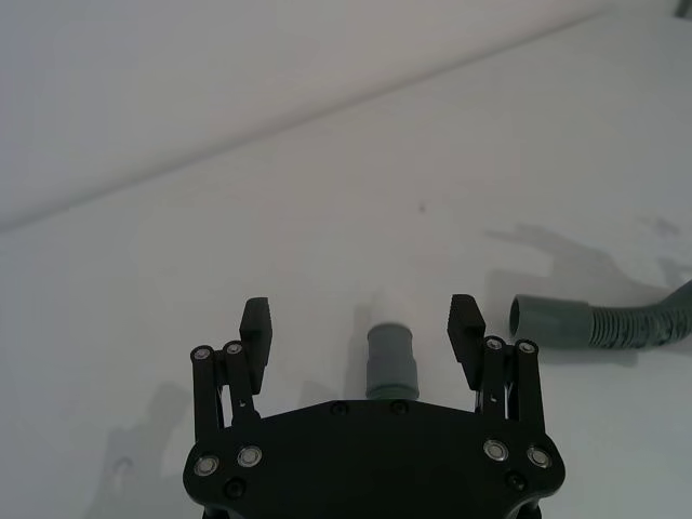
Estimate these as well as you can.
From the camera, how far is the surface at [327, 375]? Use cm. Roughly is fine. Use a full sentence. Relative to the camera, the surface at [327, 375] sits at a depth of 28 cm.
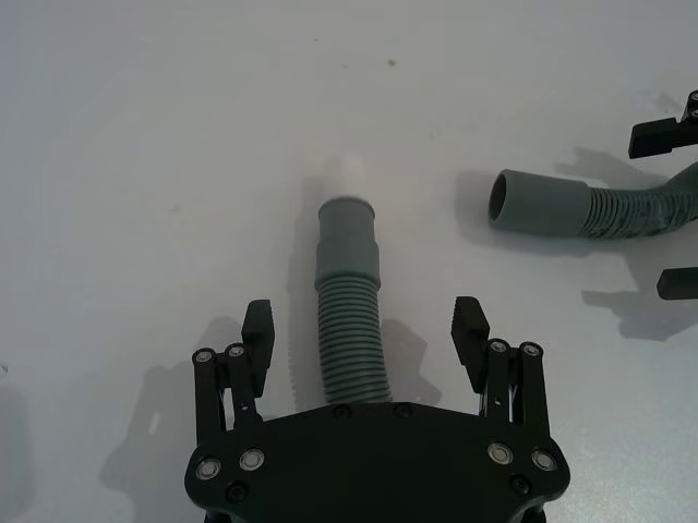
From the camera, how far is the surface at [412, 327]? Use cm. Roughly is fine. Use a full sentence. Relative to the camera, the surface at [412, 327] sits at a depth of 22 cm.
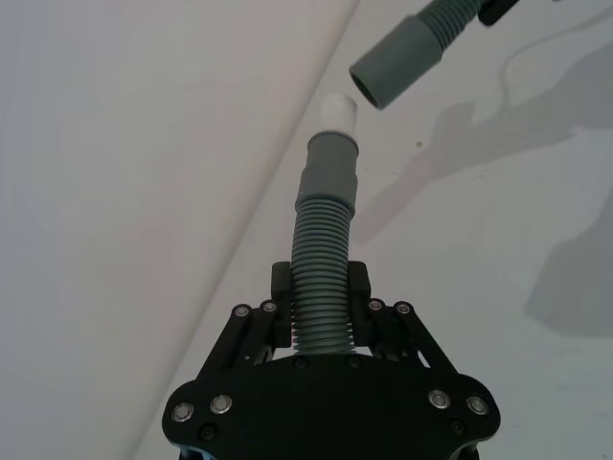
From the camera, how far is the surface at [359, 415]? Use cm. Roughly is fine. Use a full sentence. Relative to the camera, the surface at [359, 415] sits at a depth of 10 cm.
